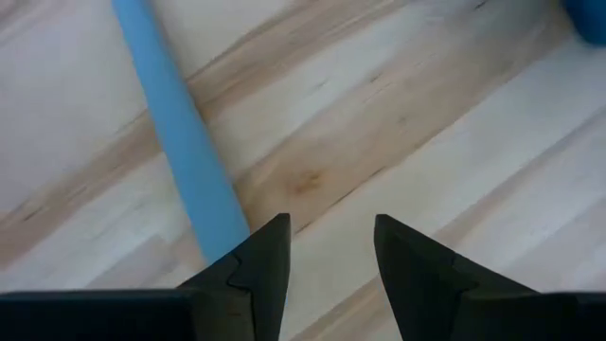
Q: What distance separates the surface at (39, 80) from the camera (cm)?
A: 12.3
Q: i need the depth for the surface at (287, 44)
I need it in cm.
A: 13.5
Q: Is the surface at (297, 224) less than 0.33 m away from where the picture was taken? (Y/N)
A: Y.
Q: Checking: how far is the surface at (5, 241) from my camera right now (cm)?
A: 13.5
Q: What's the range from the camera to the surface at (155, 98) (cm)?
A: 12.4
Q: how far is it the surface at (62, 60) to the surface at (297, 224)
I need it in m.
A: 0.123
